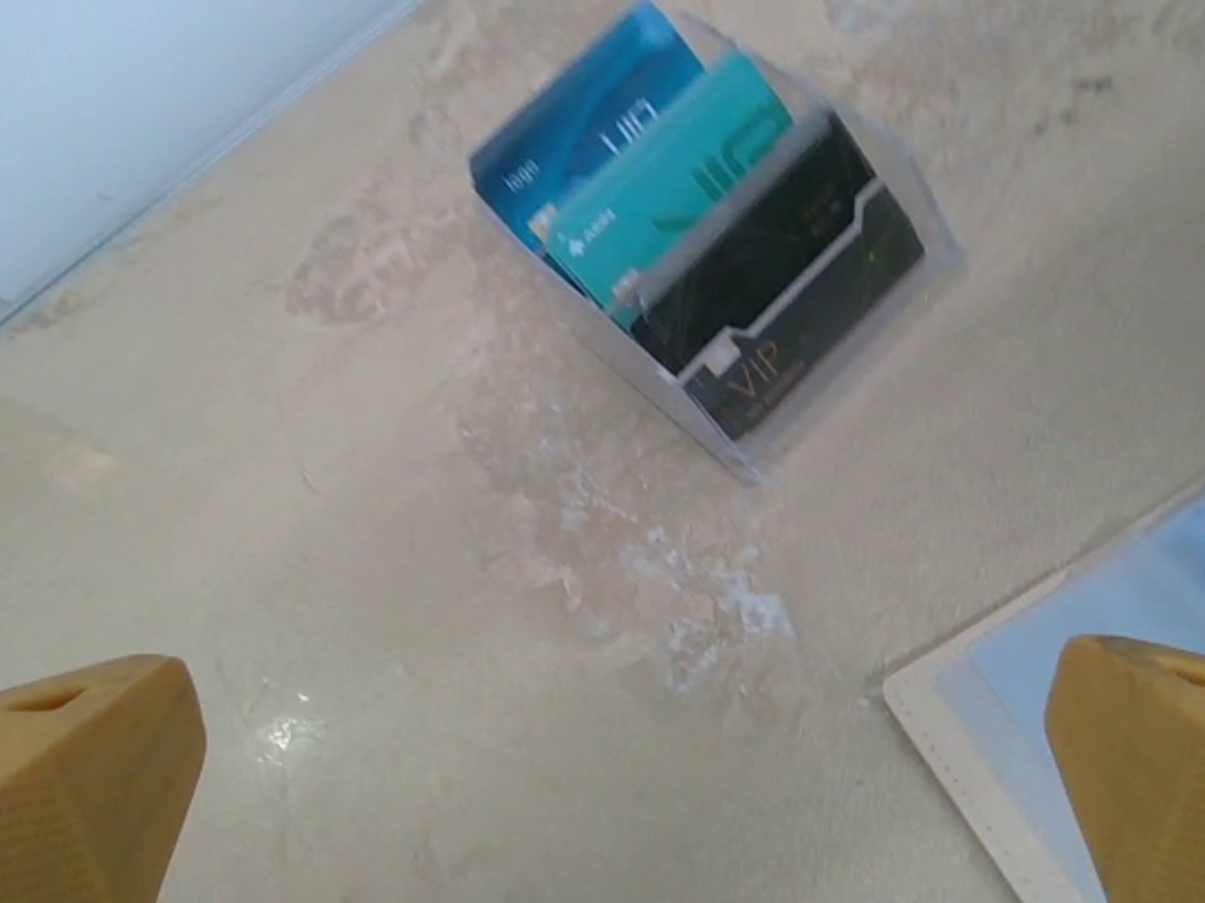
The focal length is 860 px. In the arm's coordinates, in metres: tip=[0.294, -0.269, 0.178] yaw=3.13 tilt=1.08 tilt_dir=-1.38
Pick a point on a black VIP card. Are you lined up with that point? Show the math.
Black VIP card: pixel (783, 278)
Going straight down, the gripper lands at: (831, 828)
Gap right in the picture ≈ 0.011 m (as if seen from straight overhead; perspective puts the point's pixel left of the landing spot)
Gap up in the picture ≈ 0.147 m
Picture right, in the arm's axes = (cos(yaw), sin(yaw)) = (cos(3.13), sin(3.13)) = (-1.000, 0.012)
Picture up, in the arm's axes = (-sin(yaw), cos(yaw)) = (-0.012, -1.000)
Move = gap right · picture right + gap up · picture up = 0.011 · (-1.000, 0.012) + 0.147 · (-0.012, -1.000) = (-0.013, -0.147) m
Goal = tip + move = (0.294, -0.269) + (-0.013, -0.147) = (0.281, -0.416) m
Length of the move = √((-0.013)² + (-0.147)²) = 0.148 m
Lined up (within 0.02 m)? 0.148 ≥ 0.02, so no
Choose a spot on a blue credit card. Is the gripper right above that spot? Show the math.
Blue credit card: pixel (584, 122)
Going straight down, the gripper lands at: (831, 828)
Gap right in the picture ≈ -0.042 m
Gap up in the picture ≈ 0.206 m
Picture right, in the arm's axes = (cos(yaw), sin(yaw)) = (cos(3.13), sin(3.13)) = (-1.000, 0.012)
Picture up, in the arm's axes = (-sin(yaw), cos(yaw)) = (-0.012, -1.000)
Move = gap right · picture right + gap up · picture up = -0.042 · (-1.000, 0.012) + 0.206 · (-0.012, -1.000) = (0.040, -0.207) m
Goal = tip + move = (0.294, -0.269) + (0.040, -0.207) = (0.334, -0.476) m
Length of the move = √(0.040² + (-0.207)²) = 0.211 m
Lined up (within 0.02 m)? 0.211 ≥ 0.02, so no
